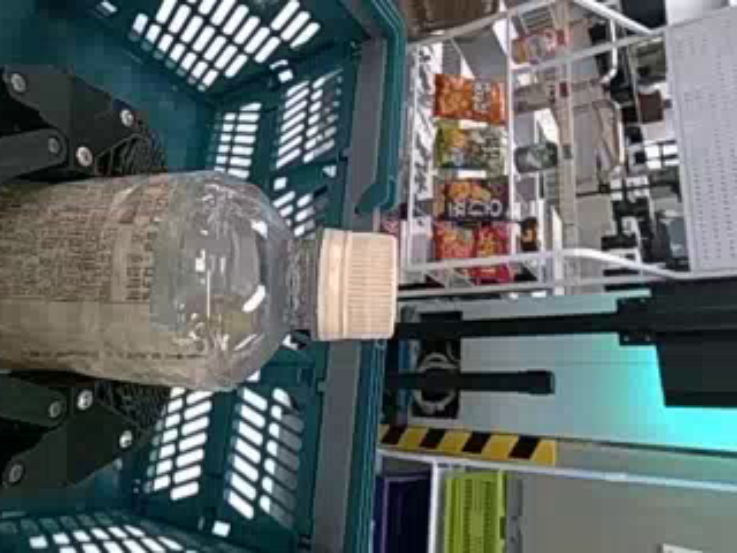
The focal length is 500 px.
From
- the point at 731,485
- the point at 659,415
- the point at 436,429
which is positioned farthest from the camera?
the point at 436,429

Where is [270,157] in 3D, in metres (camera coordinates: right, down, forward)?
(-0.092, -0.112, 0.467)

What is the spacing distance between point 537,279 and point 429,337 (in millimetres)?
335

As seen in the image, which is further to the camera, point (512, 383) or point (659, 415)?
point (659, 415)

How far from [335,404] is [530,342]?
1.84 m

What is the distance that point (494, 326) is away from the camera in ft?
4.42

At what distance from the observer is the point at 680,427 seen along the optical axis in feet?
5.63

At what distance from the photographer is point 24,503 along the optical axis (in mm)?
365

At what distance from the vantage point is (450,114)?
5.050 feet

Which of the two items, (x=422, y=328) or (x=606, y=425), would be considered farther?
(x=606, y=425)

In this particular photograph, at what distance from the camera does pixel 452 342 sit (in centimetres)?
224.8

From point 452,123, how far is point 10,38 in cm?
132.8

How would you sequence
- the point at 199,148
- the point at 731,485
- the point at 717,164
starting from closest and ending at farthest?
the point at 199,148 → the point at 717,164 → the point at 731,485

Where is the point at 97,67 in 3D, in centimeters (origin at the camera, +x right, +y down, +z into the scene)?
(-24.9, -19.2, 44.7)

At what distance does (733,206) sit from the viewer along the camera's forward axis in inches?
46.49

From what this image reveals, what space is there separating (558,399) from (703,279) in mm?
886

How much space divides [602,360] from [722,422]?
0.40 metres

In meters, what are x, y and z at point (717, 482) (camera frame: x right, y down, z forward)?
(1.003, 0.594, 1.467)

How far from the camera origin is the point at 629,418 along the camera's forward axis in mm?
1795

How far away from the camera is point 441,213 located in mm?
1488

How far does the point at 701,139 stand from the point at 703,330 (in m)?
0.50

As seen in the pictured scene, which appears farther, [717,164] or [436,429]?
[436,429]

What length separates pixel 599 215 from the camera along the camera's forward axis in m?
6.32
